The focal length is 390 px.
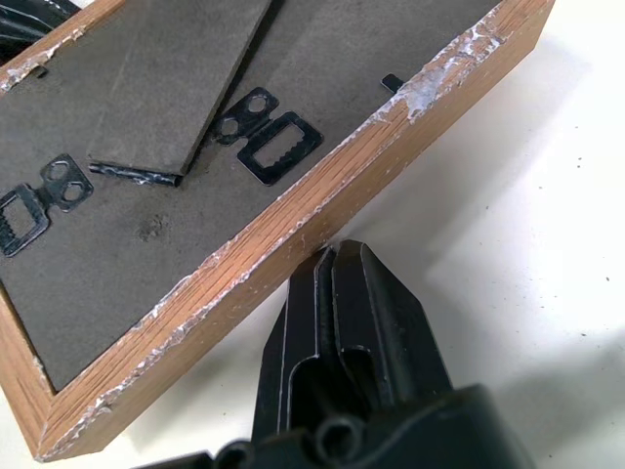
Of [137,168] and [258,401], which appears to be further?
[137,168]

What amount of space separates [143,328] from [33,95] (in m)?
0.100

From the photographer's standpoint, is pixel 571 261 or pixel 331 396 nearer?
pixel 331 396

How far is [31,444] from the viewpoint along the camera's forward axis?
3.37 inches

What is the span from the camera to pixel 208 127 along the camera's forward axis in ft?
0.359

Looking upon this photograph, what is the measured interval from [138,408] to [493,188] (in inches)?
4.43

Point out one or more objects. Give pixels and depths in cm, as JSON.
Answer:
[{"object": "fold-out stand", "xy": [171, 93], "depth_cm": 11.5}]

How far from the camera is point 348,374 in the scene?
64 millimetres

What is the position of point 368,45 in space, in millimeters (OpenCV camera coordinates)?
(17, -53, 107)

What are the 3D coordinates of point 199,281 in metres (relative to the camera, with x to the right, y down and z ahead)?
(-0.024, 0.011, 0.087)

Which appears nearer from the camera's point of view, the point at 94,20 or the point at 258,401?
the point at 258,401

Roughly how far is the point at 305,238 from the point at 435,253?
3.8cm

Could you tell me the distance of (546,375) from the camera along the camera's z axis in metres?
0.090

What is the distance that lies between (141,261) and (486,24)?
0.342 ft

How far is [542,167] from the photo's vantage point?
0.111 meters

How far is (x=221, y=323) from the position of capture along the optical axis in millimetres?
95

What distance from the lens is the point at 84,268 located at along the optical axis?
0.325 feet

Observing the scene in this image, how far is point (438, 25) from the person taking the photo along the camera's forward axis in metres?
0.103
